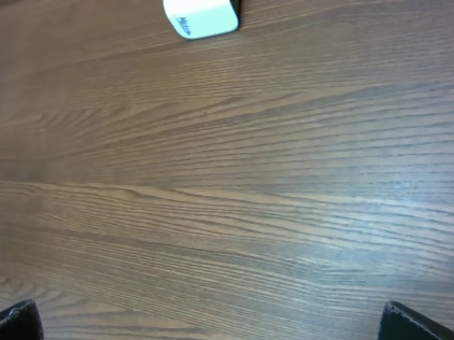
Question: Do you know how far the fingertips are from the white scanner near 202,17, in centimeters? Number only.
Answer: 43.4

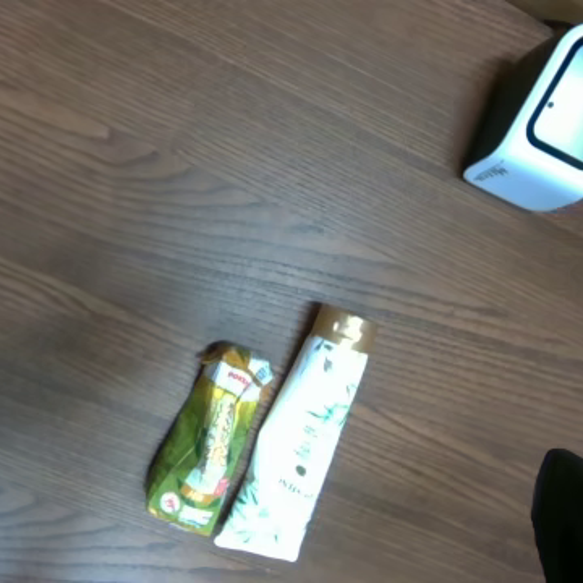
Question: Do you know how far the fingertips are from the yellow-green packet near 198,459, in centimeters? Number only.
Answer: 29.8

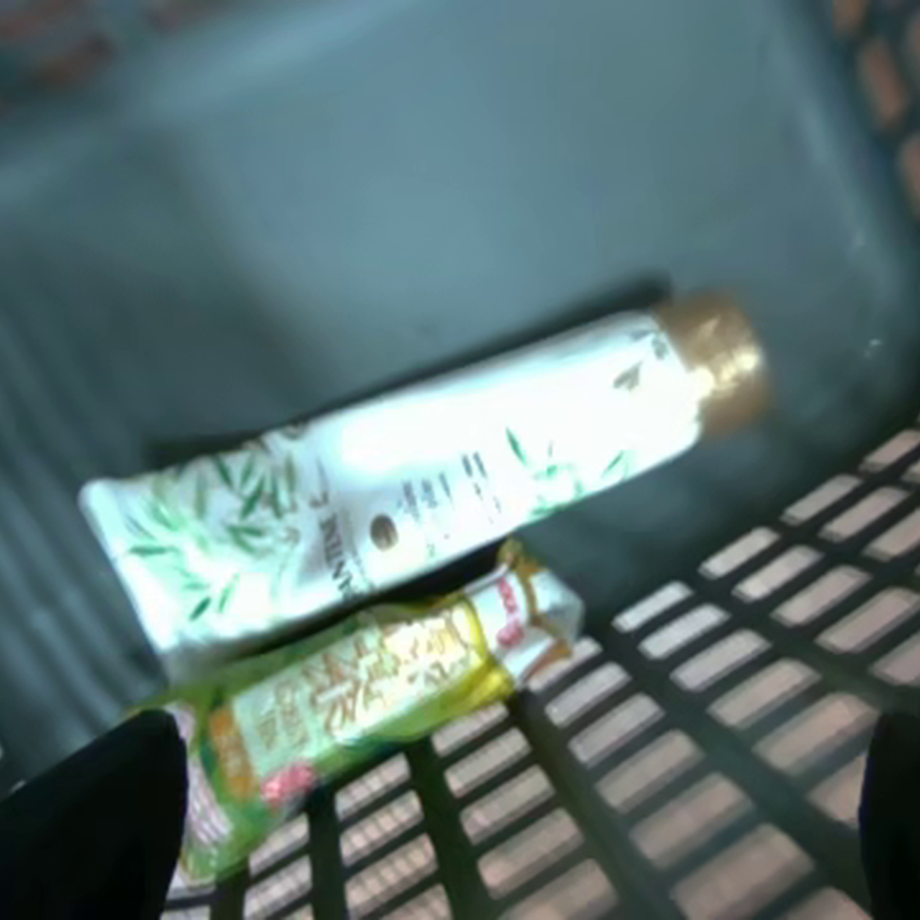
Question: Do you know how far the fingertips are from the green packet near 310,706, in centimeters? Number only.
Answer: 14.8

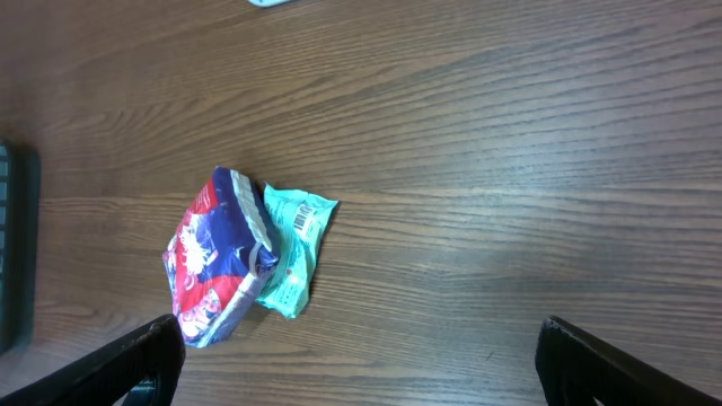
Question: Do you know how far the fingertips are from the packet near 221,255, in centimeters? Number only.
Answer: 24.7

